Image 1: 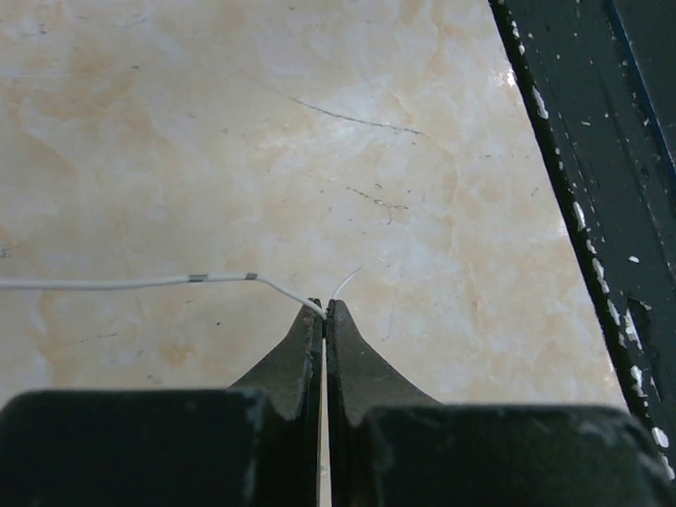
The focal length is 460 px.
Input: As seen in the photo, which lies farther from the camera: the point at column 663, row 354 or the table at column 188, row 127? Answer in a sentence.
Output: Comparing how far the point at column 663, row 354 and the table at column 188, row 127 are from the camera, the farther is the point at column 663, row 354.
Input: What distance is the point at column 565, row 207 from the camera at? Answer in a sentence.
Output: From where the picture was taken, the point at column 565, row 207 is about 24.7 cm away.
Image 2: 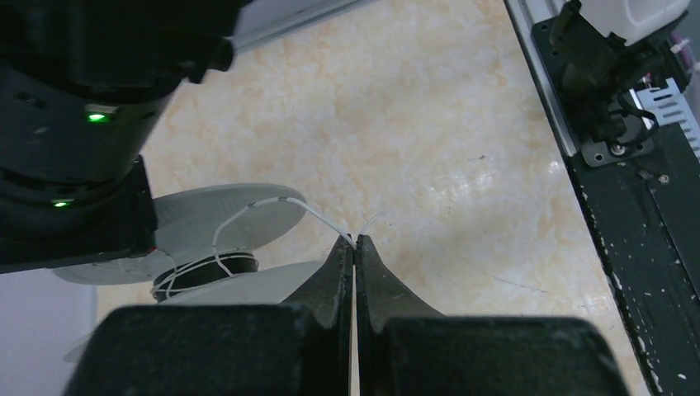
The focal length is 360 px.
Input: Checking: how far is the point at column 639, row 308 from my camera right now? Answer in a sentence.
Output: The image puts the point at column 639, row 308 at a depth of 36.4 cm.
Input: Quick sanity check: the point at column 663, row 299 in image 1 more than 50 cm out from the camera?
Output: No.
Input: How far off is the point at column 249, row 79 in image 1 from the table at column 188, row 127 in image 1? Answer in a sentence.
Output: Taking depth into account, the table at column 188, row 127 in image 1 and the point at column 249, row 79 in image 1 are 3.8 cm apart.
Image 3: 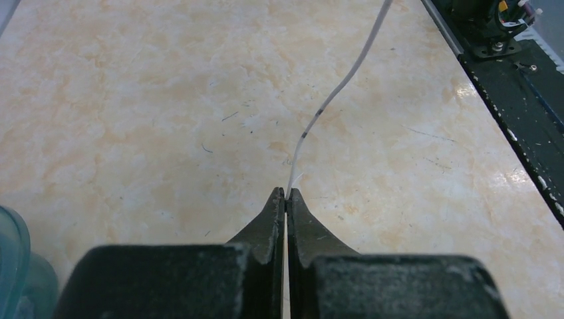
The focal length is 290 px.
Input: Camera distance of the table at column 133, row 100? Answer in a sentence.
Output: The distance from the camera to the table at column 133, row 100 comes out to 39.2 cm.
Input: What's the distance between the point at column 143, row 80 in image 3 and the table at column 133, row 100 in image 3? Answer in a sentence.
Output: The real-world distance between the point at column 143, row 80 in image 3 and the table at column 133, row 100 in image 3 is approximately 3.6 cm.
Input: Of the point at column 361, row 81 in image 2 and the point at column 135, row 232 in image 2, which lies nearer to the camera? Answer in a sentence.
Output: In the comparison between the point at column 361, row 81 in image 2 and the point at column 135, row 232 in image 2, the closer to the camera is the point at column 135, row 232 in image 2.
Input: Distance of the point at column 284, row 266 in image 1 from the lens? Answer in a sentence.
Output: The depth of the point at column 284, row 266 in image 1 is 21.6 cm.
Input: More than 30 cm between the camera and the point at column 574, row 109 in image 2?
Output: Yes.
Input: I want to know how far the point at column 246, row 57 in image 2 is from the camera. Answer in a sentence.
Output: As far as I can tell, the point at column 246, row 57 in image 2 is 58.5 cm from the camera.
